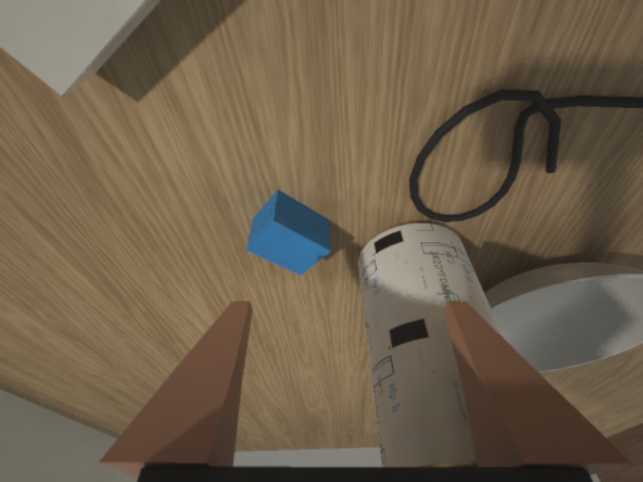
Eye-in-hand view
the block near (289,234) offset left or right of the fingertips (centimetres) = left by 2.6
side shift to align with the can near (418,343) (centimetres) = right by 3.1
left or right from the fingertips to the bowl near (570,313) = right
